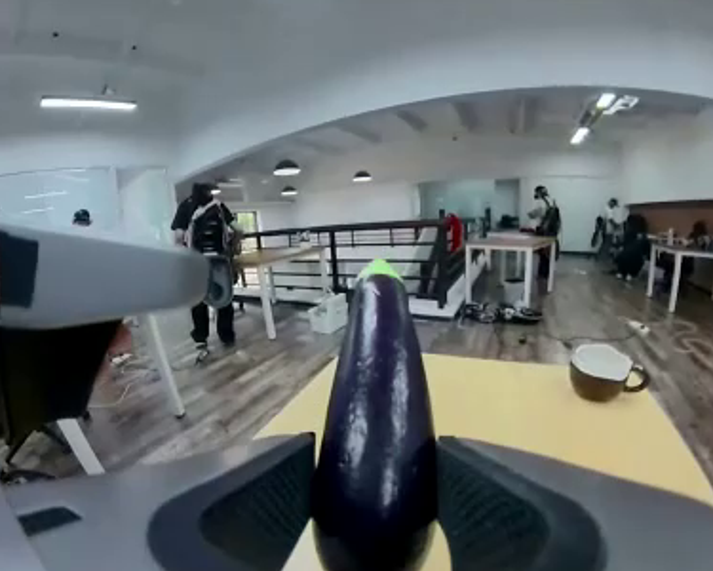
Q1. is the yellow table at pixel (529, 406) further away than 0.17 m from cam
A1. yes

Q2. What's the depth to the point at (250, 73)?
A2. 3.39 m

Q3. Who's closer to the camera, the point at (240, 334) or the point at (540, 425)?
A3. the point at (540, 425)

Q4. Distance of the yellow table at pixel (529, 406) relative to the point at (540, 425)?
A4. 0.05 m

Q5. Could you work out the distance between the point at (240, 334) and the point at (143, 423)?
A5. 1.56 m

